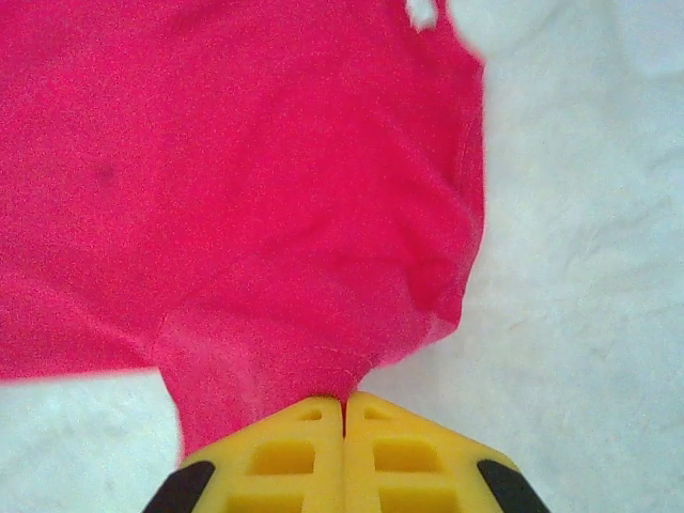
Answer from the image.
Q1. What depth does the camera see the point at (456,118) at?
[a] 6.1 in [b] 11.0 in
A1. b

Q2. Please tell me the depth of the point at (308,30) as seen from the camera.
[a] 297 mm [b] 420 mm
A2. a

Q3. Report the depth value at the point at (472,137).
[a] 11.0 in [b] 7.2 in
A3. a

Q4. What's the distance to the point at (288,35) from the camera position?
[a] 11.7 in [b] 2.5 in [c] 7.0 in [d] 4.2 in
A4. a

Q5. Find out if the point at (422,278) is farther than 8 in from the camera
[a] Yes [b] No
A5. a

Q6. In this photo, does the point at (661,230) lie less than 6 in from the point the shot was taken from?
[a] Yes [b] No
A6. b

